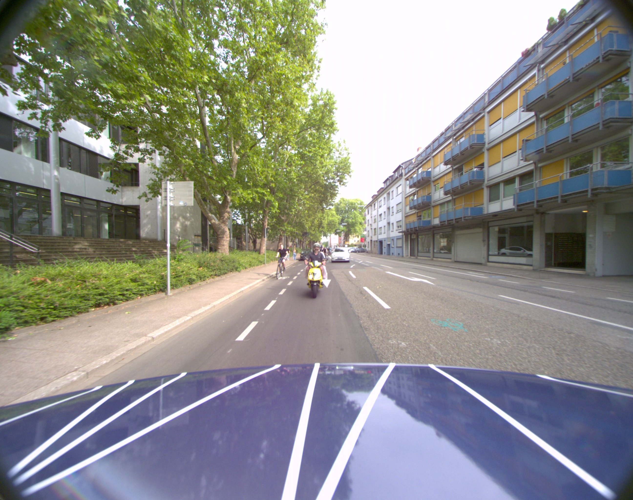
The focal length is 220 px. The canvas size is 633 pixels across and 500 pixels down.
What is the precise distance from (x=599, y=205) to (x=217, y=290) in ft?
55.7

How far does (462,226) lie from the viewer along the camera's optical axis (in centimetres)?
1972

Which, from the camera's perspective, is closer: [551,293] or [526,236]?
[551,293]

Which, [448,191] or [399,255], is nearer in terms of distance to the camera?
[448,191]

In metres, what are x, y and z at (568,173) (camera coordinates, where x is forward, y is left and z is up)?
(11.33, -12.78, 4.00)

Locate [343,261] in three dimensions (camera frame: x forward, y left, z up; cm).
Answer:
(2597, -303, -103)

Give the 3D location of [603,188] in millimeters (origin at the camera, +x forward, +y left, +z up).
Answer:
(8918, -11466, 2546)

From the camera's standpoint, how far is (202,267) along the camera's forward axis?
32.4 ft

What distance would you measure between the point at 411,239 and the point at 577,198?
21142mm

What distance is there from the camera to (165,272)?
6.72m

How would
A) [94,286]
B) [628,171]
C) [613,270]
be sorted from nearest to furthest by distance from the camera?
[94,286], [628,171], [613,270]

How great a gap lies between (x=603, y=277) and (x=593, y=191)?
168 inches

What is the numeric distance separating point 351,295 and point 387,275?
6.11 metres

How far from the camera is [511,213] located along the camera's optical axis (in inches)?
539

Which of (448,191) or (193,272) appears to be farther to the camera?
(448,191)

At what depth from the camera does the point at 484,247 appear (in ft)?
55.6

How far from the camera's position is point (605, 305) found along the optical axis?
6243mm

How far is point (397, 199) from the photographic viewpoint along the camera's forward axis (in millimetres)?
35803

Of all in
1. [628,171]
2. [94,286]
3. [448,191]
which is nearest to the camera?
[94,286]

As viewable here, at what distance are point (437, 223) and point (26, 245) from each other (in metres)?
29.6

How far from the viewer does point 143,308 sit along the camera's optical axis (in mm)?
5936

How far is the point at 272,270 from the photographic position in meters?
16.6

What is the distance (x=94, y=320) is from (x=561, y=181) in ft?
57.8
